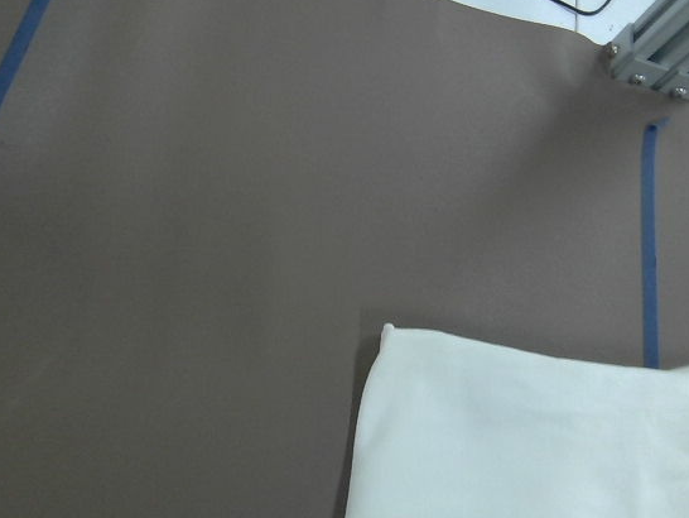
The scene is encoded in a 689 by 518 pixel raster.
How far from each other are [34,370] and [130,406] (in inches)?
1.88

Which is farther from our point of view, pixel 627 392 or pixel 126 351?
pixel 627 392

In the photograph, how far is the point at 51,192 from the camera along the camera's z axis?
12.02 inches

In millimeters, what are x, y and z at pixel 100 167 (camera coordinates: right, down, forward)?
(-132, -50, 316)

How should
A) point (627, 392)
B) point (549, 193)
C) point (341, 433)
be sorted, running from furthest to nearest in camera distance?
point (549, 193)
point (627, 392)
point (341, 433)

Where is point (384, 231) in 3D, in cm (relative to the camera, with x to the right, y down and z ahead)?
(2.3, -1.6, 34.1)

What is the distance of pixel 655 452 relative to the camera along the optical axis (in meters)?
0.333

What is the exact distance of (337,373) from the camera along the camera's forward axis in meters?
0.307

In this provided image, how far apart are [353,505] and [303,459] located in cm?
3.3

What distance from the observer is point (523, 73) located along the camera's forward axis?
406 millimetres

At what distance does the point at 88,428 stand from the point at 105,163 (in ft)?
0.457

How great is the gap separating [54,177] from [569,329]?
300 mm

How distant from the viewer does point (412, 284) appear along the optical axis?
1.094ft

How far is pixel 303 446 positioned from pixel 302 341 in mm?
52

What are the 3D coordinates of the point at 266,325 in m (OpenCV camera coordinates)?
(-0.041, 0.035, 0.307)

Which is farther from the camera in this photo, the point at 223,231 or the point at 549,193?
the point at 549,193

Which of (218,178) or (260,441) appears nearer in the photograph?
(260,441)

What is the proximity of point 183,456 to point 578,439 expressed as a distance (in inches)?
8.30

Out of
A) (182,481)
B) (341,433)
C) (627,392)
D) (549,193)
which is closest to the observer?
(182,481)

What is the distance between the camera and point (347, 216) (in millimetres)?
339

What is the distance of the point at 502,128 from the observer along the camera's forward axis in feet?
1.267

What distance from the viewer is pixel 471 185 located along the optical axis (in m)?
0.365

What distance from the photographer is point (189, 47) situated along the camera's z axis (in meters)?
0.354
